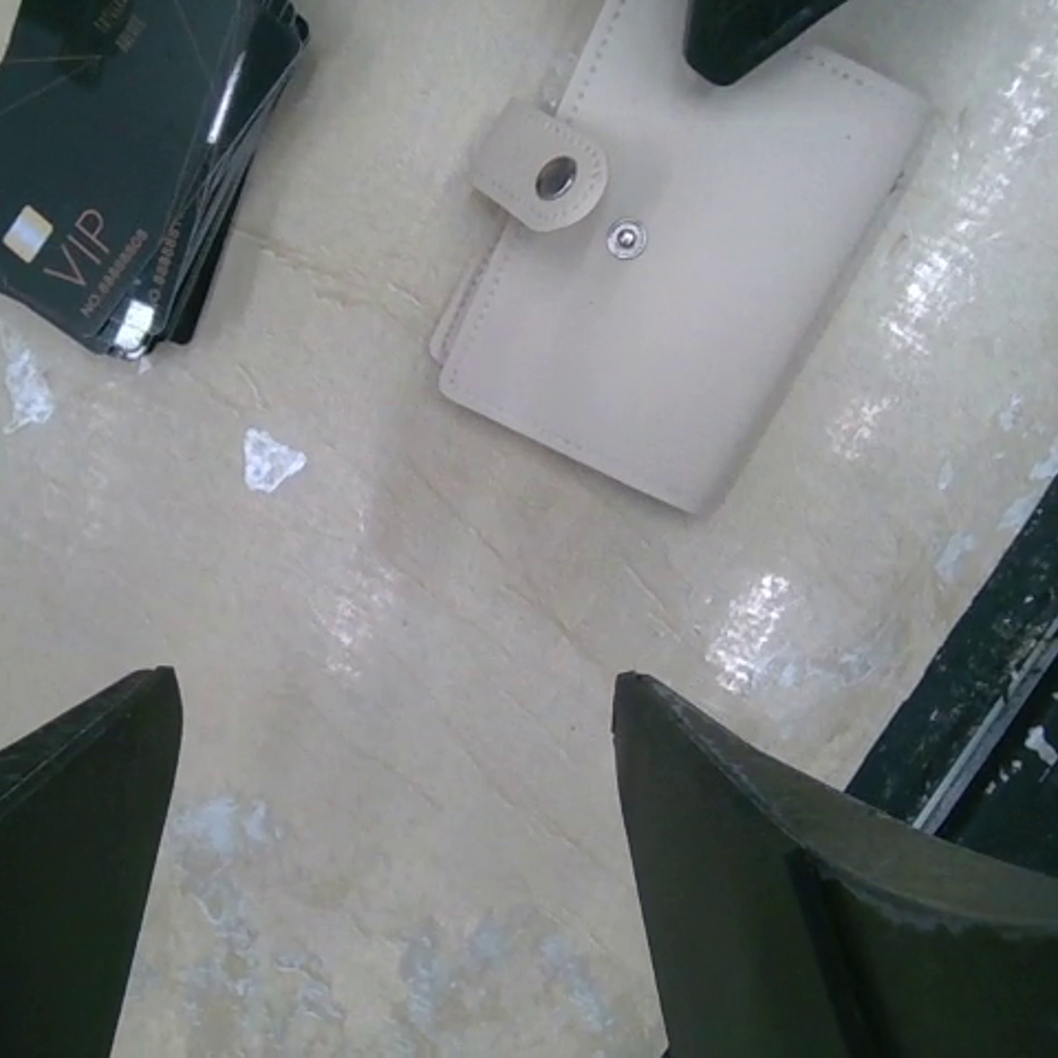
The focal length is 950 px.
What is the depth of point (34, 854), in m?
0.093
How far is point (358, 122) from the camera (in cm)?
23.4
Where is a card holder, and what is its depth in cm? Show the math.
Location: (691, 197)
Edge pixels: (481, 145), (820, 314)
Size in pixels = √((820 - 481)² + (314 - 145)²) = 379 px
True size ≈ 9.3 cm
Depth = focal length · true size / size in pixels = 950 · 9.3 / 379 = 23.3 cm
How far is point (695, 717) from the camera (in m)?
0.120
